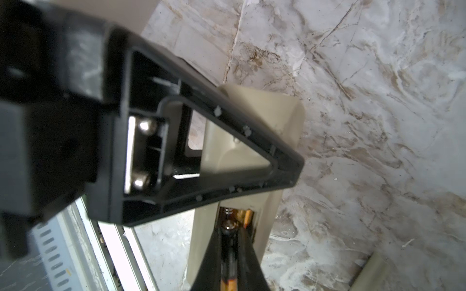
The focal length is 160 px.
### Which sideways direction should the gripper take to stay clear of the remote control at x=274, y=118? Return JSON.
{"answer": "left"}

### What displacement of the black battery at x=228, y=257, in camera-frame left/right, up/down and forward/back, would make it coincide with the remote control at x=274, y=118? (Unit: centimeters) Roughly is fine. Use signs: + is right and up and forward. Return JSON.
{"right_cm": 2, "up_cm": 7, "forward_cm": -1}

